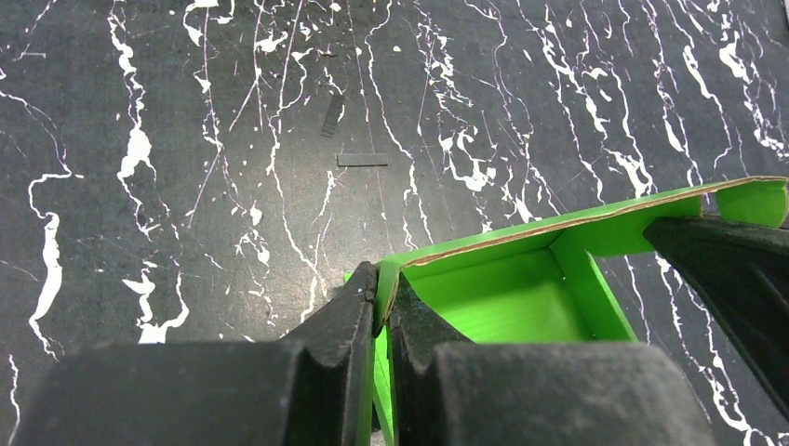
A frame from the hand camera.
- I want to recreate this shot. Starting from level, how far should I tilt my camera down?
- approx. 66 degrees
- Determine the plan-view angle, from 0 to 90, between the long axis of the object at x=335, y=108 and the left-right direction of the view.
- approx. 77 degrees
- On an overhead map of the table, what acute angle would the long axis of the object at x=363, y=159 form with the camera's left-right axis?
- approx. 11 degrees
